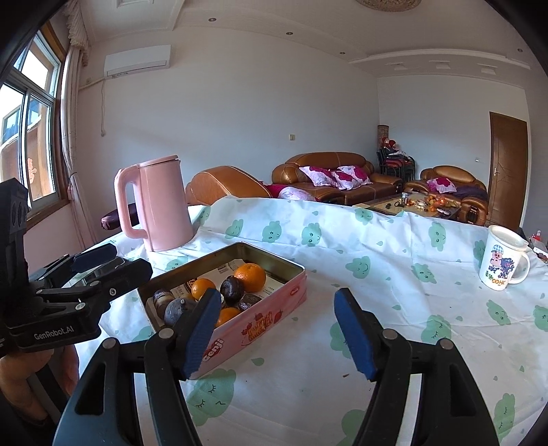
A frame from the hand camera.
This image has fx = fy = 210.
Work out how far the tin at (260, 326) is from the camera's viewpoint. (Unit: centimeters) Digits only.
22

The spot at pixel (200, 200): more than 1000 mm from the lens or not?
Yes.

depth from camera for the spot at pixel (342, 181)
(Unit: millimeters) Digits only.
2640

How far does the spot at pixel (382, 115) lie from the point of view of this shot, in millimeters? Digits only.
3706

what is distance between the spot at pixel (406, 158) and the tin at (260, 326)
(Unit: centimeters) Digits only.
434

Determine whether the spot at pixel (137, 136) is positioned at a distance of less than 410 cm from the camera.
Yes.

